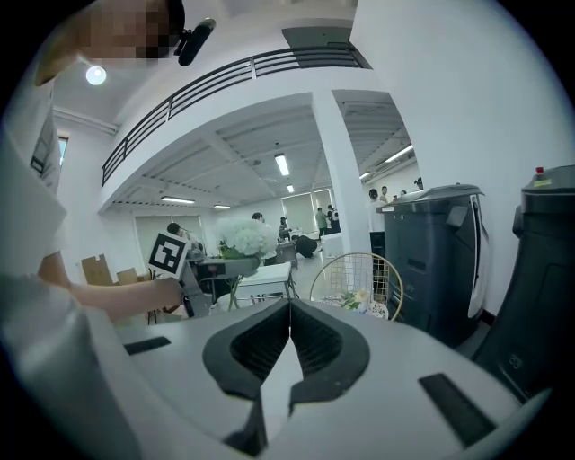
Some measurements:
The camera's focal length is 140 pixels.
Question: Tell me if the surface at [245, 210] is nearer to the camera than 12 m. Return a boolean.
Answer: True

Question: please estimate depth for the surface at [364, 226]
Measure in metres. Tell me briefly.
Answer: I'd say 1.14 m.

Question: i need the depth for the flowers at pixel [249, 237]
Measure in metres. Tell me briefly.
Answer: Roughly 0.22 m from the viewpoint.

